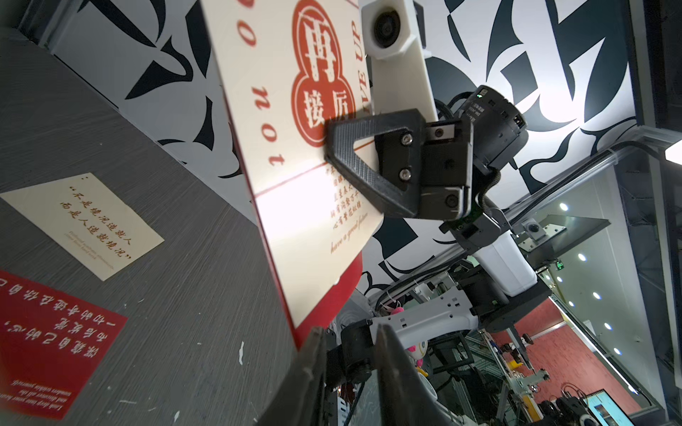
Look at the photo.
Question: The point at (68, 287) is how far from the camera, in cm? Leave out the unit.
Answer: 28.1

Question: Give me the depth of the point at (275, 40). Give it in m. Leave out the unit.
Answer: 0.078

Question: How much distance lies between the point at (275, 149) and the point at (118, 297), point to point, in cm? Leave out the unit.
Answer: 38.7

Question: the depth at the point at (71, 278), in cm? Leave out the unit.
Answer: 28.8

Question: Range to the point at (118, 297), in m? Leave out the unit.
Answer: 0.314

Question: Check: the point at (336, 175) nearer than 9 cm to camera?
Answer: Nope.

